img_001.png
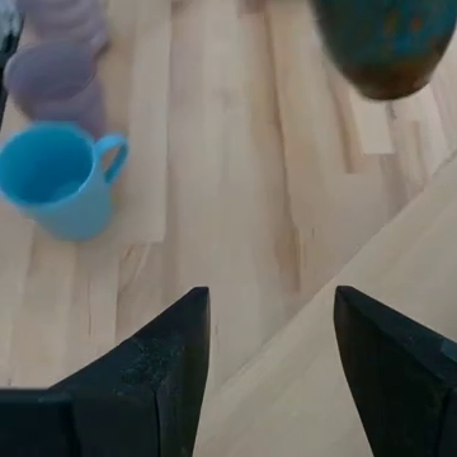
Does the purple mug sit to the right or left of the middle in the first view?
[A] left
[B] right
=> [A]
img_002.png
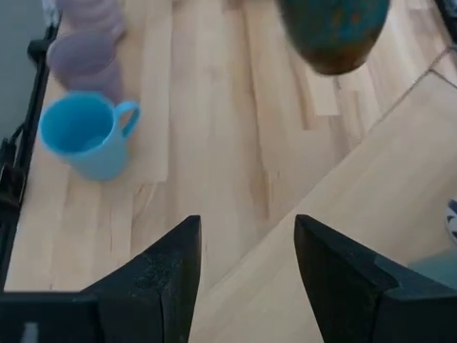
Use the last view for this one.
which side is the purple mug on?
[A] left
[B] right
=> [A]
